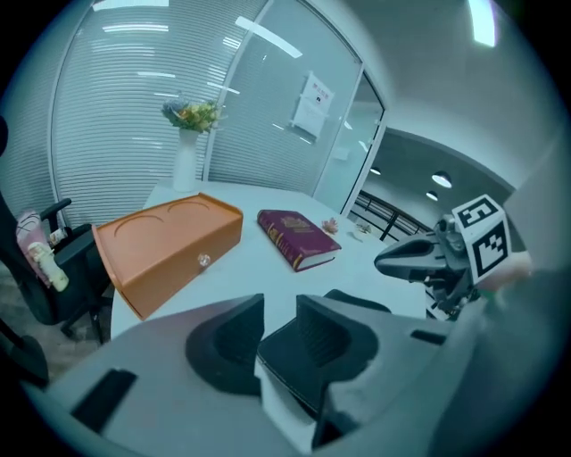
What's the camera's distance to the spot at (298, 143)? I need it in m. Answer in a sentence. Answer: In this image, the depth of the spot at (298, 143) is roughly 1.022 m.
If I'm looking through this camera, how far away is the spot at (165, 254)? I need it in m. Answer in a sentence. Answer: The spot at (165, 254) appears at a camera distance of 0.134 m.
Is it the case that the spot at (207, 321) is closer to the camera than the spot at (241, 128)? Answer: yep
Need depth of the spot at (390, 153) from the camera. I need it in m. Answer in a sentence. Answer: The spot at (390, 153) lies at roughly 4.161 m from the camera.
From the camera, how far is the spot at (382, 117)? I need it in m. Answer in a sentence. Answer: From the viewpoint of this photo, the spot at (382, 117) is 1.437 m away.
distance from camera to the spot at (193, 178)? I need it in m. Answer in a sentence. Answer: From where the picture was taken, the spot at (193, 178) is about 0.457 m away.
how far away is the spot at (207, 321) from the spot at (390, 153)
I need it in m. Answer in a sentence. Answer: The distance separating the spot at (390, 153) and the spot at (207, 321) is roughly 6.694 m.
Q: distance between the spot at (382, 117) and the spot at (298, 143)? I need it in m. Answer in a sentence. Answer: In the real scene, the spot at (382, 117) and the spot at (298, 143) are separated by 1.753 m, point to point.
